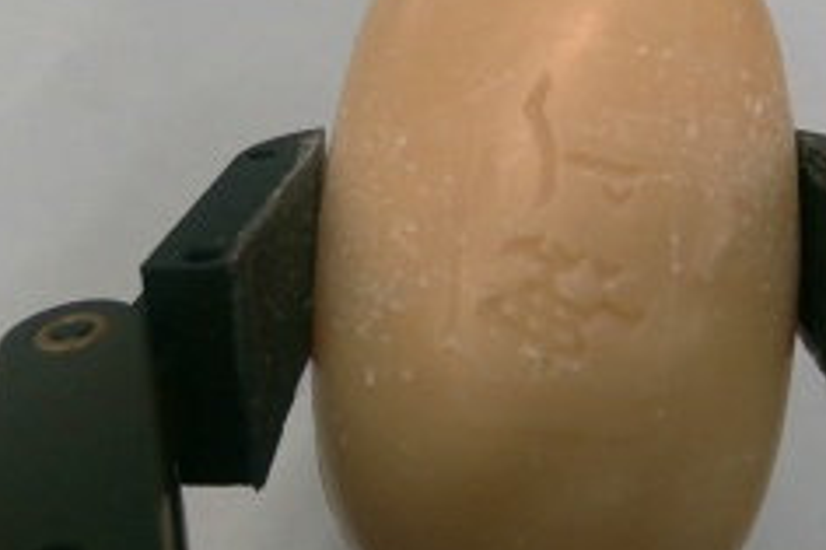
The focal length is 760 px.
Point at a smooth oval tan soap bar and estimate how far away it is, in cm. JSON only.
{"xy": [551, 310], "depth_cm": 7.5}
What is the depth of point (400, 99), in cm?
8.2
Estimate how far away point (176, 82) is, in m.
0.18
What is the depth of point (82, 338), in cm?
7.1
